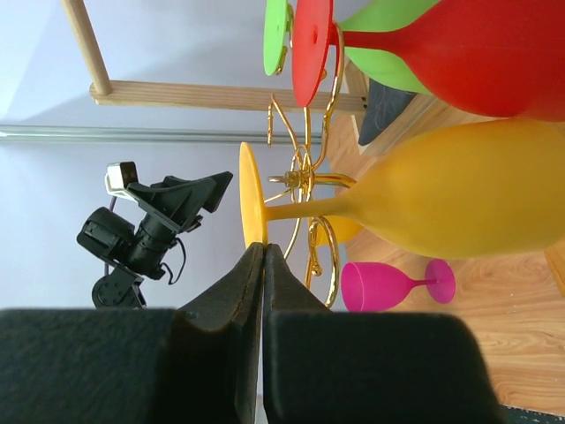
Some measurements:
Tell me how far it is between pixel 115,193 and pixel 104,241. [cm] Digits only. 7.5
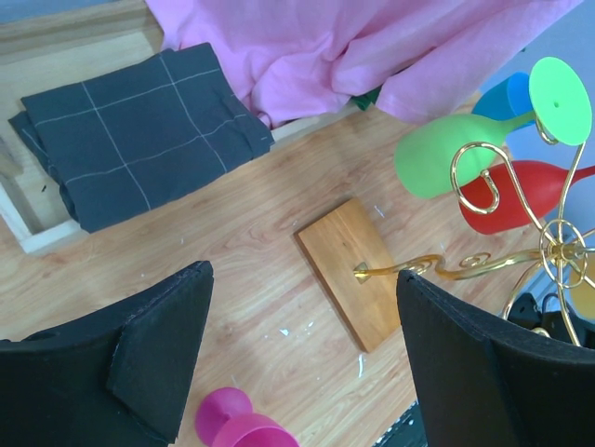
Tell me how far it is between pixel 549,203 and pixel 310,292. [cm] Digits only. 32.5
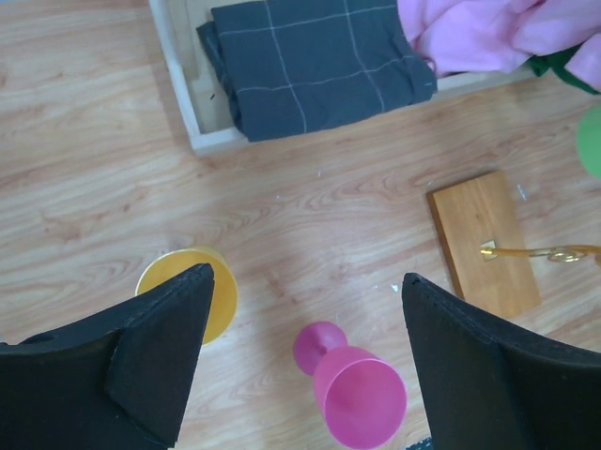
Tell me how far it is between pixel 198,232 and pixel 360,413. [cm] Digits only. 28.2
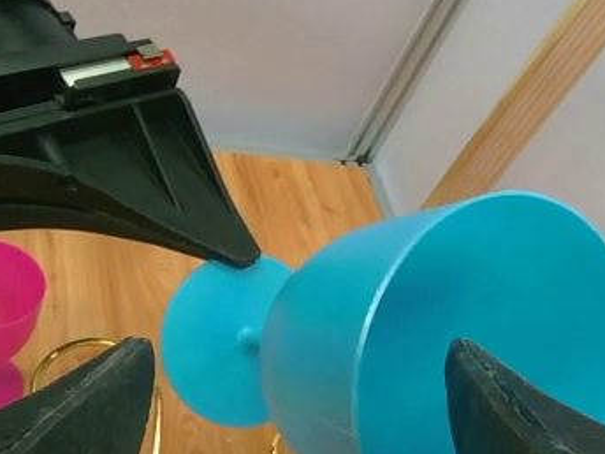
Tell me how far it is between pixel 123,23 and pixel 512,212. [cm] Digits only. 78.4
